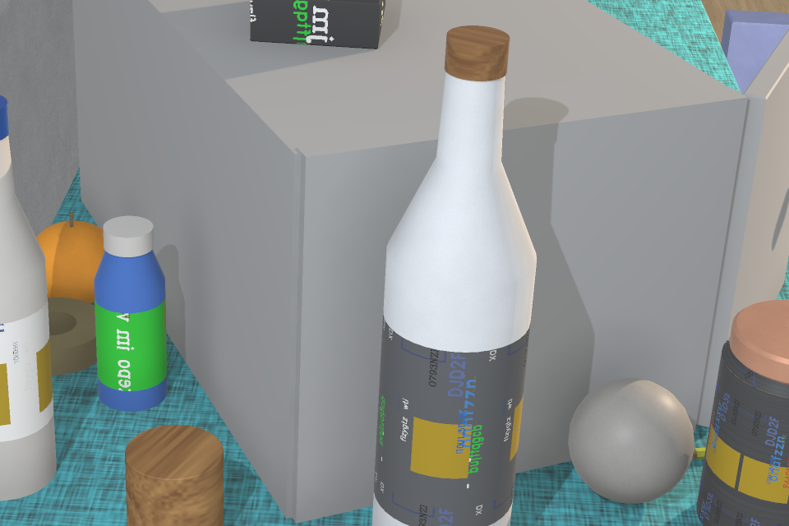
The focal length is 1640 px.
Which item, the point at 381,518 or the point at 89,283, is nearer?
the point at 381,518

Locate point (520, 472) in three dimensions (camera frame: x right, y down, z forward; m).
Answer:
(0.076, 0.126, 0.985)

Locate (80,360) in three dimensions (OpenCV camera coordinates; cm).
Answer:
(-20.2, 6.3, 106.0)

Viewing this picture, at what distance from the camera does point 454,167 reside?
0.79 metres

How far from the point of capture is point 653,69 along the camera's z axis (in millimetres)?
964

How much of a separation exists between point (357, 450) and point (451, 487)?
92mm

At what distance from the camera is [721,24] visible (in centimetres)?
463.0

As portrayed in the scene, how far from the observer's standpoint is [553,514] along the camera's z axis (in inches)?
37.35

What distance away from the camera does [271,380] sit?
919mm

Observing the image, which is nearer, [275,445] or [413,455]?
[413,455]

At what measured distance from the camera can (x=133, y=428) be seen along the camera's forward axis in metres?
1.01

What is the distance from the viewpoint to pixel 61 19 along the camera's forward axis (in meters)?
2.33

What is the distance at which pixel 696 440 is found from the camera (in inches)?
40.41

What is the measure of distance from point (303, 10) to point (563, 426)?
0.955ft

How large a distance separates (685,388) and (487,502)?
0.675 ft

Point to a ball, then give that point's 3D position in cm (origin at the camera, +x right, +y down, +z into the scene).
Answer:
[630, 440], at (13.2, 10.0, 92.0)

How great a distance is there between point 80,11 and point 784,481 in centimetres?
61.6

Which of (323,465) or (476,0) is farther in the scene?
(476,0)
